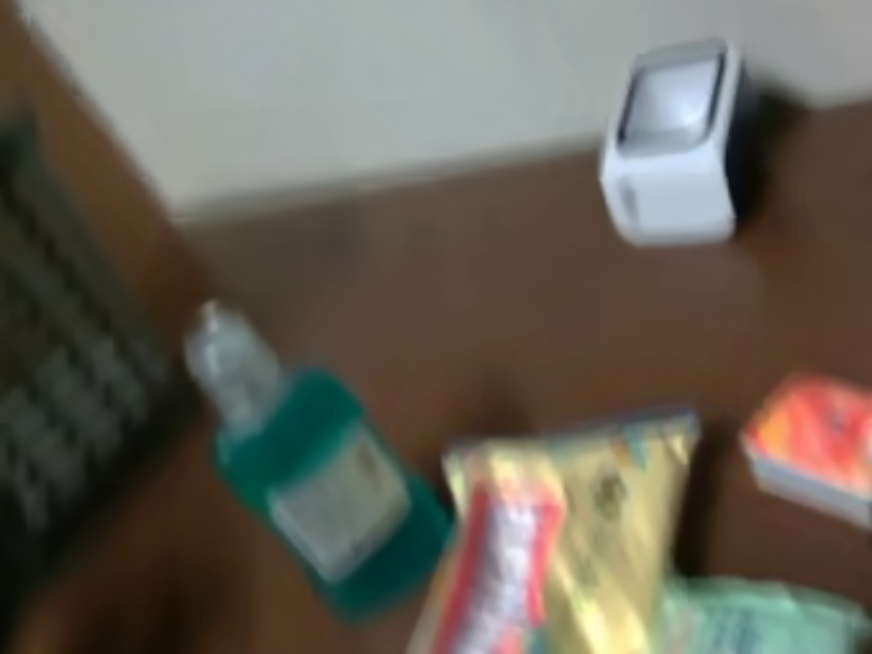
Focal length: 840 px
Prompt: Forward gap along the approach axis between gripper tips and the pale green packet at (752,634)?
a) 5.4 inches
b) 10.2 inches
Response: a

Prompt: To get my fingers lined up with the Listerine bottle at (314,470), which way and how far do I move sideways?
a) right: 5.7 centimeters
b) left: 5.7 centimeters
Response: b

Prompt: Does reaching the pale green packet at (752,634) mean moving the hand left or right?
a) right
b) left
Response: a

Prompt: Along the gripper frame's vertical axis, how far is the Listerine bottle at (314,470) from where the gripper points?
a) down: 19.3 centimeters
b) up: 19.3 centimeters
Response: a

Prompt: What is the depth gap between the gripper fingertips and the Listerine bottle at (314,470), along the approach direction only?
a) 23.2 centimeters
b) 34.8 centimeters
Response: a

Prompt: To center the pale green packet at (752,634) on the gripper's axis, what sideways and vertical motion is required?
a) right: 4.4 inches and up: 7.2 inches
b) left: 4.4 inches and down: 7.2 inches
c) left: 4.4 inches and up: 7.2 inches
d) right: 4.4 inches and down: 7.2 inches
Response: d

